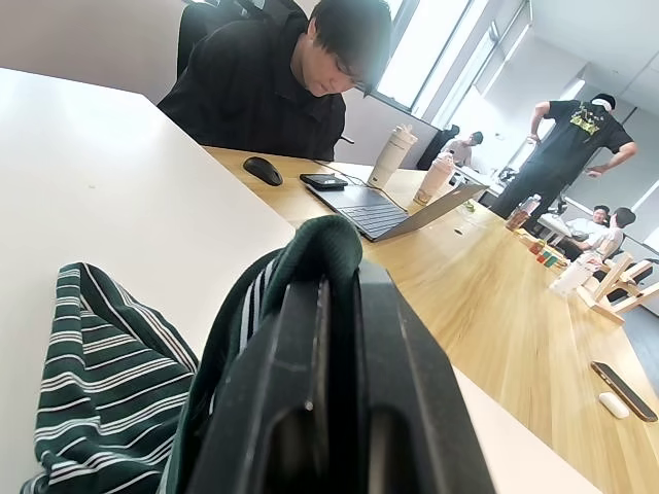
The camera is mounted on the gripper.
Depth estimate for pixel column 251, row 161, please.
74.8 cm
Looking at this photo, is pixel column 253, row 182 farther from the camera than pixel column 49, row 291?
yep
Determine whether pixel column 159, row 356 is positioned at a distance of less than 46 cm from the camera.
yep
